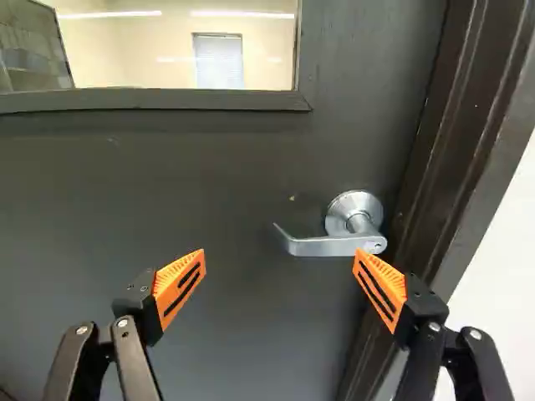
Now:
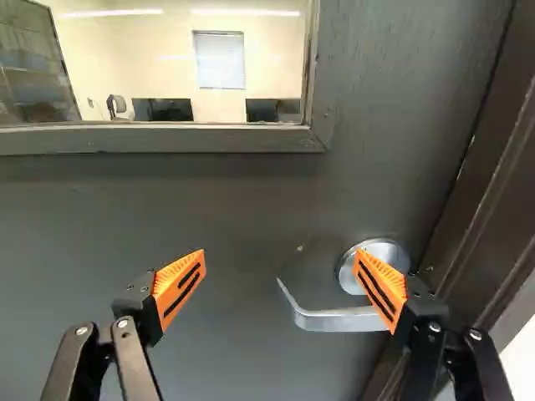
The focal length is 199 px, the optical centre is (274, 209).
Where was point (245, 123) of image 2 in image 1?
[240, 87]
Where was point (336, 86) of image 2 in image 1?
[317, 55]
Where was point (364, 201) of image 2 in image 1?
[343, 155]
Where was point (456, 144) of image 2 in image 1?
[414, 104]
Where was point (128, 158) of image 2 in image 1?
[148, 115]
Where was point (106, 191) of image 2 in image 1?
[128, 145]
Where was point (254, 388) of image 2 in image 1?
[253, 341]
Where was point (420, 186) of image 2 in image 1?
[389, 142]
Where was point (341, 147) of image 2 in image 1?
[322, 107]
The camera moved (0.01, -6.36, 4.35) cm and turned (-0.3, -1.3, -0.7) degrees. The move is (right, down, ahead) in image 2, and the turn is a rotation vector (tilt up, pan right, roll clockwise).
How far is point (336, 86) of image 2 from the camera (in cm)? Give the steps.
Match in image 1: (317, 55)
Lens distortion: small
Without the rotation = (317, 55) rotated by (0.3, 1.3, 0.7) degrees = (324, 53)
Parallax in y = 53 - 86 = -33 px
Pixels from centre = 53 - 209 = -156 px
Depth = (focal length * move down - pixels from centre * move ahead) / parallax = (199 * (-6.36) - (-156) * 4.35) / (-33) = (-1265.64 - (-678.6)) / (-33) = -587.04 / (-33) = 17.8 cm
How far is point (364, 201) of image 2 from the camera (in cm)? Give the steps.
Match in image 1: (343, 155)
Lens distortion: small
Without the rotation = (343, 155) rotated by (0.3, 1.3, 0.7) degrees = (349, 154)
Parallax in y = 154 - 201 = -47 px
Pixels from centre = 154 - 209 = -55 px
Depth = (focal length * move down - pixels from centre * move ahead) / parallax = (199 * (-6.36) - (-55) * 4.35) / (-47) = (-1265.64 - (-239.25)) / (-47) = -1026.39 / (-47) = 21.8 cm
